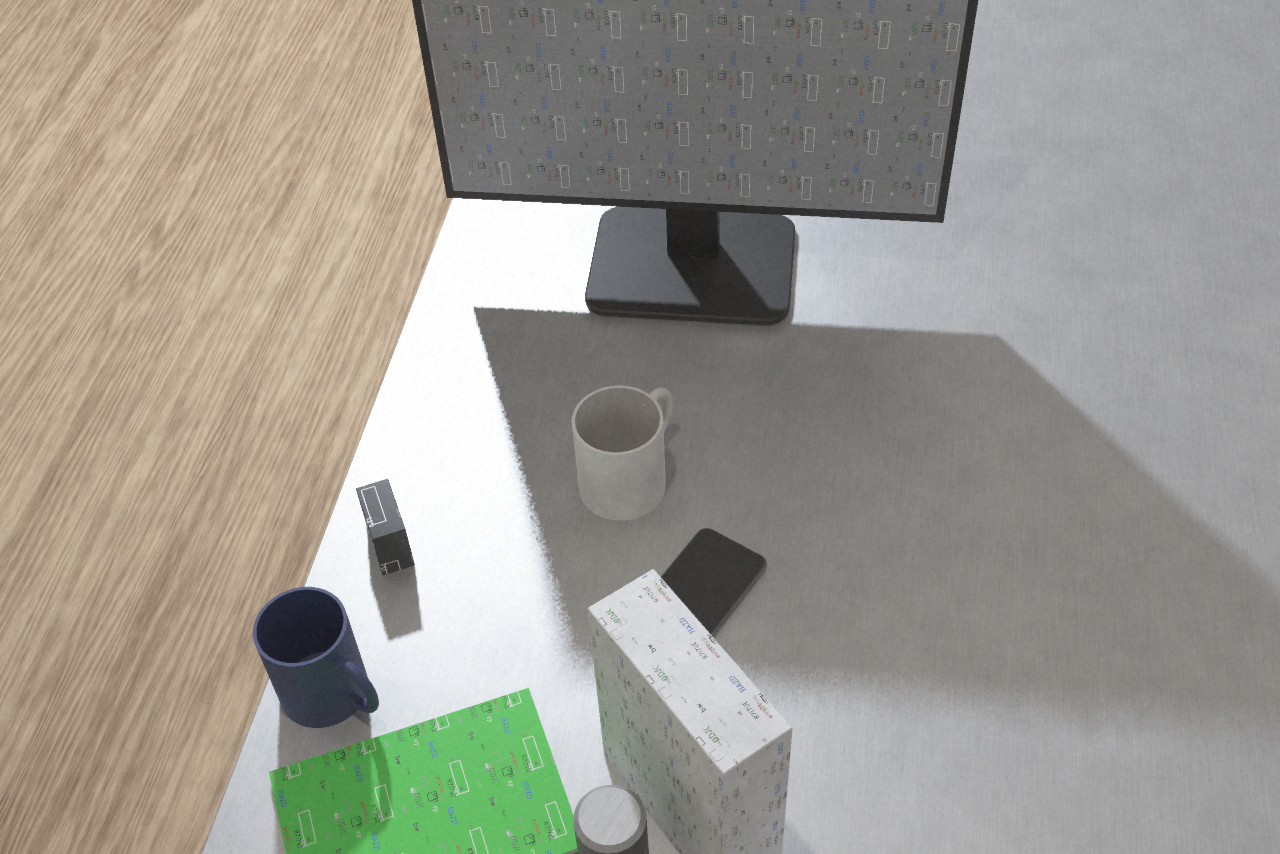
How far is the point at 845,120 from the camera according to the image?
1.458m

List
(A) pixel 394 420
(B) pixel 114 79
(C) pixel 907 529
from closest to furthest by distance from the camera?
(C) pixel 907 529, (A) pixel 394 420, (B) pixel 114 79

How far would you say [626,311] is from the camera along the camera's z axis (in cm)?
158.3

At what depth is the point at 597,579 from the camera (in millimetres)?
1372

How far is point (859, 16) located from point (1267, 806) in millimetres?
766

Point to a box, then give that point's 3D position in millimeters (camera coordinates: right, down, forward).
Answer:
(687, 725), at (32, 204, 1020)

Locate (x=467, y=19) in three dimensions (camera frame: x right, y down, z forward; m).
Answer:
(-0.164, -0.388, 1.420)

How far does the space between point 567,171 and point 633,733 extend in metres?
0.649

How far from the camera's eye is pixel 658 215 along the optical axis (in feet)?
5.509

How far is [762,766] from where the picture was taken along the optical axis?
3.373 ft

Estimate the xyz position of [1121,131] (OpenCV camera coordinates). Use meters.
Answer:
(0.569, -0.349, 1.761)

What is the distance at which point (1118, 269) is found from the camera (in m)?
1.611

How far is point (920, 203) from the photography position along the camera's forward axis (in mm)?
1526

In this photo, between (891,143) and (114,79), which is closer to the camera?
(891,143)

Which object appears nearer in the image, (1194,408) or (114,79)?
(1194,408)

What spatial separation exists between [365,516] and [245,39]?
2017mm

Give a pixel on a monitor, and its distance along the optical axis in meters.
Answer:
(699, 129), 1.487 meters

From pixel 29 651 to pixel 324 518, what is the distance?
0.453 metres

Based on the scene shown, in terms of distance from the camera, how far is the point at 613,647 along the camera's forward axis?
1.076m
